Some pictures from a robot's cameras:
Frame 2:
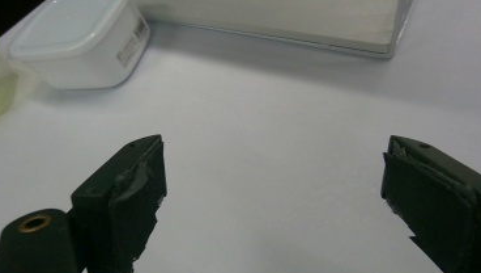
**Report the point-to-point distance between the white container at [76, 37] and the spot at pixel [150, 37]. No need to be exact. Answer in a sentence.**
The distance is about 10 centimetres.

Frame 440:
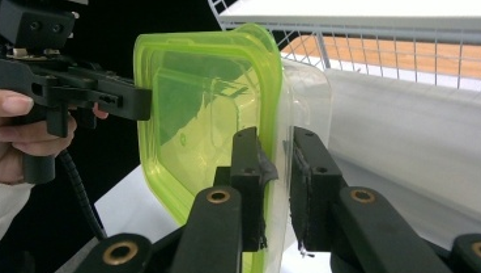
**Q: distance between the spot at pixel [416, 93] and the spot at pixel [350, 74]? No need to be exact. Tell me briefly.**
Roughly 11 centimetres in a straight line.

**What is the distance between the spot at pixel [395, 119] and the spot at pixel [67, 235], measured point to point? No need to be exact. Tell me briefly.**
Around 138 centimetres, point to point.

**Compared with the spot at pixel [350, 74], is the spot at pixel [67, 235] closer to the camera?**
no

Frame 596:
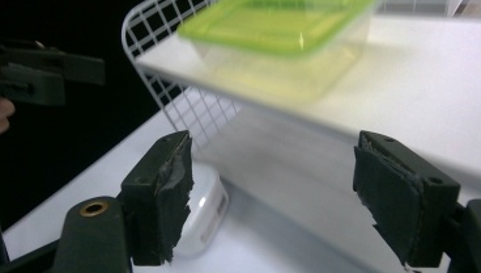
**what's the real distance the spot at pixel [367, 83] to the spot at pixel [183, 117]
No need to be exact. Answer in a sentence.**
The distance is about 45 centimetres.

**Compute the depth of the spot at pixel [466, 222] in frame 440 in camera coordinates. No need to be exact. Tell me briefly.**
Approximately 26 centimetres.

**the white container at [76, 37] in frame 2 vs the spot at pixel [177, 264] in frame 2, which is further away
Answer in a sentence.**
The white container at [76, 37] in frame 2 is further away.

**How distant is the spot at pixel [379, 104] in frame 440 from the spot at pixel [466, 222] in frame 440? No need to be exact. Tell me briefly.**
18 centimetres or so.

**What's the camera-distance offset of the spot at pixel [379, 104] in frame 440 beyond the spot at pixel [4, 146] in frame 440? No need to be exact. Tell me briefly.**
By about 14 centimetres.

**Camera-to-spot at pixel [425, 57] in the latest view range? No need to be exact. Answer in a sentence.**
The camera is 21 centimetres from the spot at pixel [425, 57] in the latest view.

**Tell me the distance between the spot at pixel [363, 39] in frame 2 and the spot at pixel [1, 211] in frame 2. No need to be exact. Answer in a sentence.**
That's roughly 36 centimetres.

